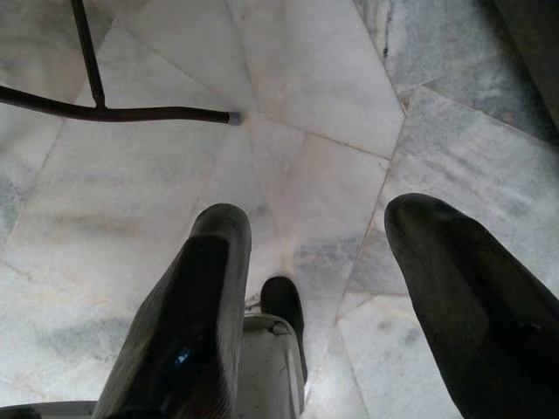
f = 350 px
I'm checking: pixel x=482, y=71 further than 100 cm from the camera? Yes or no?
No.
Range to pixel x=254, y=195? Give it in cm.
65.9 cm.
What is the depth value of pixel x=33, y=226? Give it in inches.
26.9 in.
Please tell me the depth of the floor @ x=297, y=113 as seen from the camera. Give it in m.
0.678 m.
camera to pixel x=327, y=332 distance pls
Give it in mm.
620 mm.
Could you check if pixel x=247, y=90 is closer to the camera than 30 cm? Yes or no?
No.
